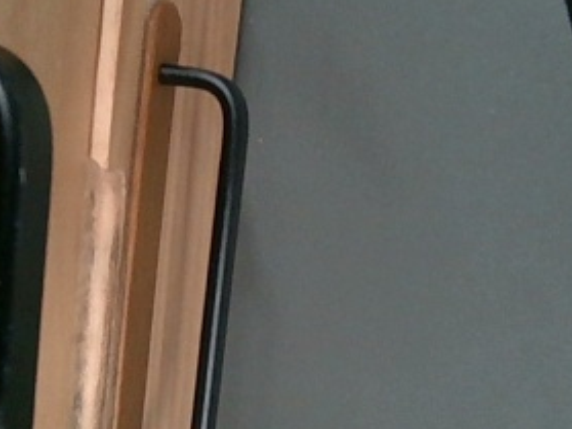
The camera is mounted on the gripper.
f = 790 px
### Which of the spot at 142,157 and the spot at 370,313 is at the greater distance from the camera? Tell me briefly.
Looks like the spot at 370,313.

